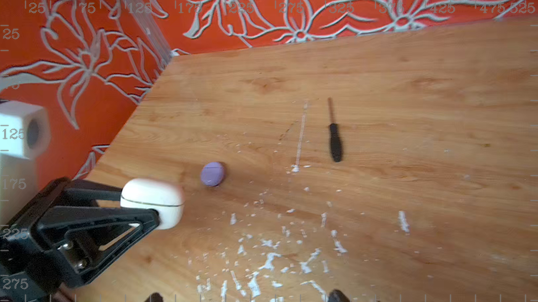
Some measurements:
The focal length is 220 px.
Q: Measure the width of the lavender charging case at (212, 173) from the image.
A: 5.1 cm
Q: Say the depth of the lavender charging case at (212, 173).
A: 44.0 cm
